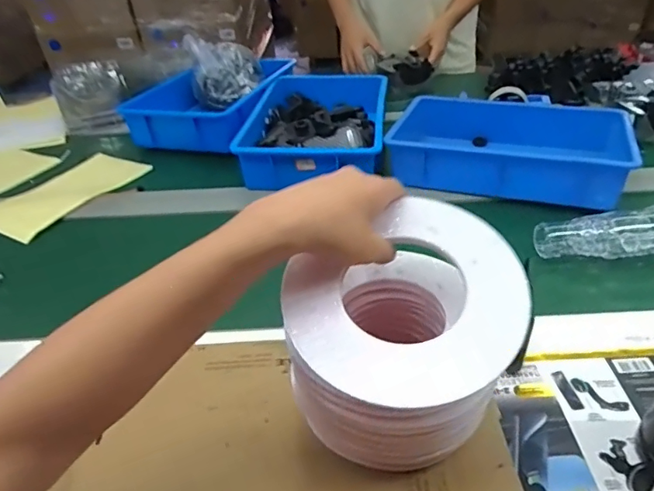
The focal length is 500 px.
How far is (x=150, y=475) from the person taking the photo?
50.3cm

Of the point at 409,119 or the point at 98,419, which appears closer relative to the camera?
the point at 98,419

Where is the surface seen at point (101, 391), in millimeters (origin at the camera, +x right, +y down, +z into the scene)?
(-153, 99, 339)

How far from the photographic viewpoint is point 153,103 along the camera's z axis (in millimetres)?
1143

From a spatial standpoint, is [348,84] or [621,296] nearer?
[621,296]

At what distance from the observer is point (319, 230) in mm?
363

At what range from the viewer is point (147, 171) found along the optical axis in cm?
105.6

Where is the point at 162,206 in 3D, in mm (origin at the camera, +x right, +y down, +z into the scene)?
(-308, -73, 938)

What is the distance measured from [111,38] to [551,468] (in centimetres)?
238.0

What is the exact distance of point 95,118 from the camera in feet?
3.96

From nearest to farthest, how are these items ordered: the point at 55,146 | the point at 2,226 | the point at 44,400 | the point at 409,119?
the point at 44,400
the point at 2,226
the point at 409,119
the point at 55,146

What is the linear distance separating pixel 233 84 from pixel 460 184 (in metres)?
0.68

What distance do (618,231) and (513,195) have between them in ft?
0.65

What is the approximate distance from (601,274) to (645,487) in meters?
0.34

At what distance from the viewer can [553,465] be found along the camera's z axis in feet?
1.56

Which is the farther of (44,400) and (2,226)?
(2,226)

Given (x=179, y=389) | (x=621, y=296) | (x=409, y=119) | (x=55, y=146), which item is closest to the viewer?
(x=179, y=389)

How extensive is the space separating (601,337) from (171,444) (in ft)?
1.70

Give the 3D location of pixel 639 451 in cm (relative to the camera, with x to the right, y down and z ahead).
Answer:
(30.9, 20.3, 48.1)

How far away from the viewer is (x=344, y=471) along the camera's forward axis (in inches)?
19.15

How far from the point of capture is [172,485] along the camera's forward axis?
19.49 inches

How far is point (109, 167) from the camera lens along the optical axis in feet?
3.55

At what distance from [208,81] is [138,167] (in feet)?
0.99
